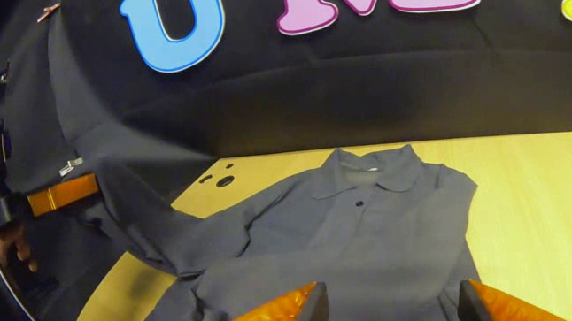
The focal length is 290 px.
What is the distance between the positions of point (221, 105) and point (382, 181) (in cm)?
43.3

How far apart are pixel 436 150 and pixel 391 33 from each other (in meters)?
0.282

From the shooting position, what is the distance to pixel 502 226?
28.6 cm

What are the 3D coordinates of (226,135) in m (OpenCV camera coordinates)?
(-0.164, -0.074, 0.759)

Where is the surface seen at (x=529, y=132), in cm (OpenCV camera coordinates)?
(50.1, -7.6, 43.7)

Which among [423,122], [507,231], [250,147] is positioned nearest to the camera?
[507,231]

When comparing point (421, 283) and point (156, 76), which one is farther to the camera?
point (156, 76)

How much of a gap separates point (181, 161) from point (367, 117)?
0.625 metres

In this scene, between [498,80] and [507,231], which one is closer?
[507,231]

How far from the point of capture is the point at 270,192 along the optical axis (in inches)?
23.25

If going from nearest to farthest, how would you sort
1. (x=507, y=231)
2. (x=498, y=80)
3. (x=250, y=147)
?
(x=507, y=231), (x=498, y=80), (x=250, y=147)

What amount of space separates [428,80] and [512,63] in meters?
0.168

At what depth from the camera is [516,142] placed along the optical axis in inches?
17.00

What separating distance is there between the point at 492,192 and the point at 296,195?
35.7 cm

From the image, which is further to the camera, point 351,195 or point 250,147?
point 250,147

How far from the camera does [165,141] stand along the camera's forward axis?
2.851 feet

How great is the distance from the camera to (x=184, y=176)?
91.8cm

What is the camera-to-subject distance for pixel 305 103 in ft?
1.973

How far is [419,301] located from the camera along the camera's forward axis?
0.811 feet

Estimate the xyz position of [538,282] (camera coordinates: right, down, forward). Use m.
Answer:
(0.257, 0.156, 0.190)

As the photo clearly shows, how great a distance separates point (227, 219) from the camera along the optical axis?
0.537 m

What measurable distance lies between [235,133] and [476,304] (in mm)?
702

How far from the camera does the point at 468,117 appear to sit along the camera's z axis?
1.582 ft
